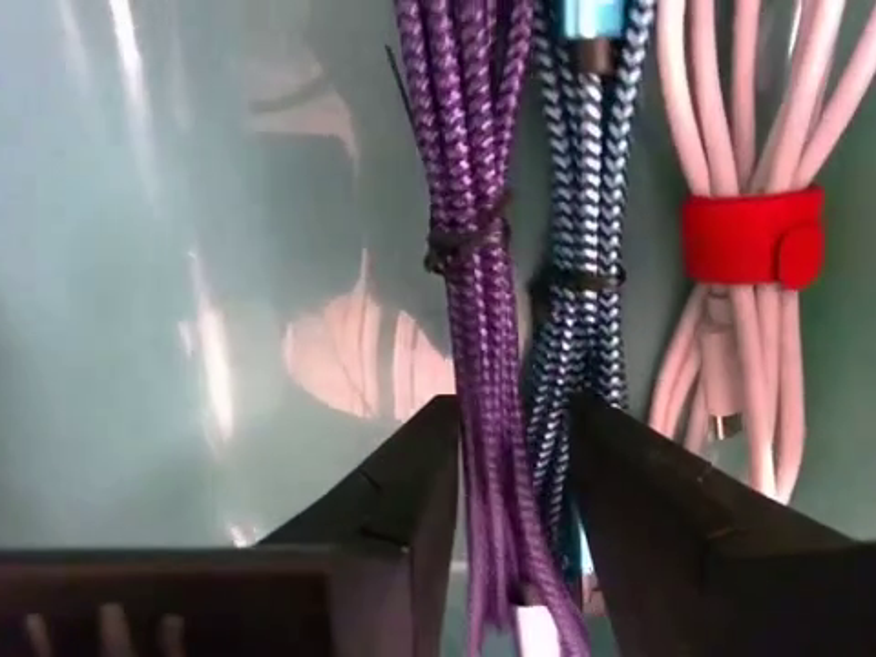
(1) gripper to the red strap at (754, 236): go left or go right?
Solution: right
